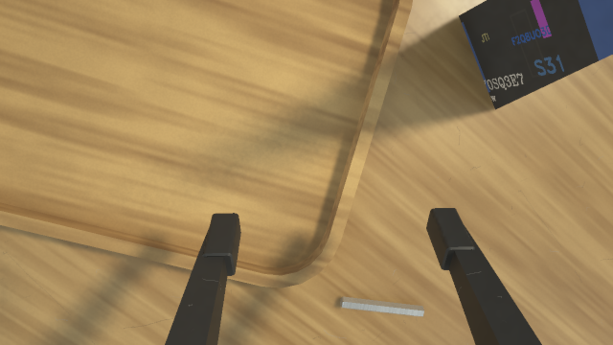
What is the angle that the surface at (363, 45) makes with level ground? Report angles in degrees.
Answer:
0
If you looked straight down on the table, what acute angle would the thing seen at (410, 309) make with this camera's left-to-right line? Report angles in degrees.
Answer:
10
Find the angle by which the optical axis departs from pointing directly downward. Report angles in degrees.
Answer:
9
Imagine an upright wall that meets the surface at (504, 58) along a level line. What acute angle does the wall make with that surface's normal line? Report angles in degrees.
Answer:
90
